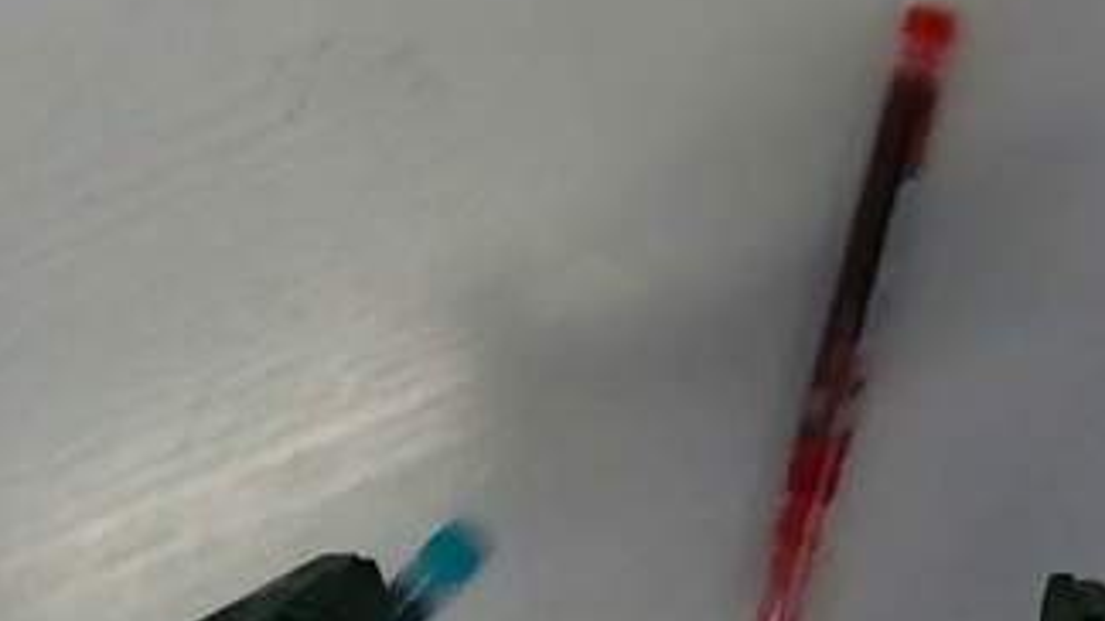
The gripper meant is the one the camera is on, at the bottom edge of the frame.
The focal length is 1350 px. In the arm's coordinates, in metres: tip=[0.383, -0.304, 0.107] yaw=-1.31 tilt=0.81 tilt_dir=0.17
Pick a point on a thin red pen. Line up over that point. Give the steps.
Thin red pen: at (844, 353)
Where the gripper would land: (681, 505)
Offset right in the picture ≈ 0.028 m
Offset up in the picture ≈ 0.027 m
Picture right, in the arm's axes = (cos(yaw), sin(yaw)) = (cos(-1.31), sin(-1.31)) = (0.258, -0.966)
Picture up, in the arm's axes = (-sin(yaw), cos(yaw)) = (0.966, 0.258)
Move = offset right · picture right + offset up · picture up = 0.028 · (0.258, -0.966) + 0.027 · (0.966, 0.258) = (0.033, -0.020) m
New position = tip + move = (0.383, -0.304) + (0.033, -0.020) = (0.416, -0.324) m
Length of the move = √(0.033² + (-0.020)²) = 0.039 m
Lined up already (within 0.02 m)? 0.039 ≥ 0.02, so no
